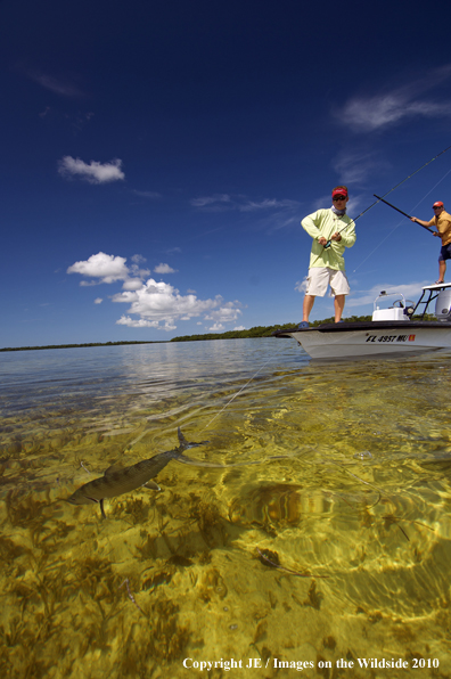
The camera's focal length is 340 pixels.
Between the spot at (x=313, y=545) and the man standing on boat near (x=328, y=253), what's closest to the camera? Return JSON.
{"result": "spot at (x=313, y=545)"}
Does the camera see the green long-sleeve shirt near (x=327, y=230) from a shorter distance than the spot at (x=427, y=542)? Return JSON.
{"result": false}
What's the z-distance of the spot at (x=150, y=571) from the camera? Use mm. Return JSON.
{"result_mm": 1303}
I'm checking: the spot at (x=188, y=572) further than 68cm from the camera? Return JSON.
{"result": true}
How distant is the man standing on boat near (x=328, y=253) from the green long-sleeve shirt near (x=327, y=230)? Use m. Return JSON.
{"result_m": 0.288}
